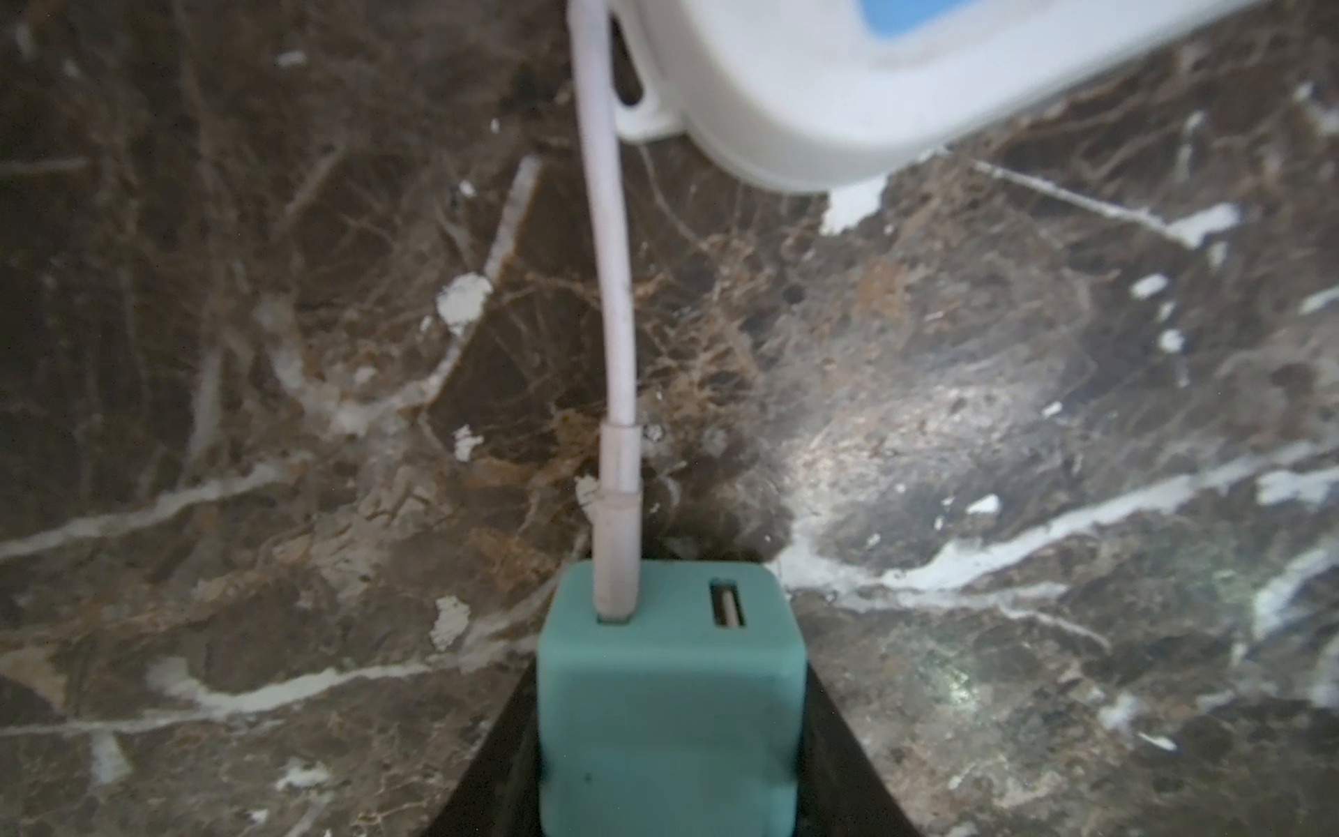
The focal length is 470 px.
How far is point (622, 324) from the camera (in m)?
0.075
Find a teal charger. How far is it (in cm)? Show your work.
Pixel: (671, 695)
Edges: (538, 698), (803, 698)
Apparent size = 803 - 538 = 265 px
True size ≈ 4.0 cm
Distance = focal length * true size / apparent size = 470 * 4.0 / 265 = 7.1 cm
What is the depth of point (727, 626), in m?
0.075
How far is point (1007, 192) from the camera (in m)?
0.073
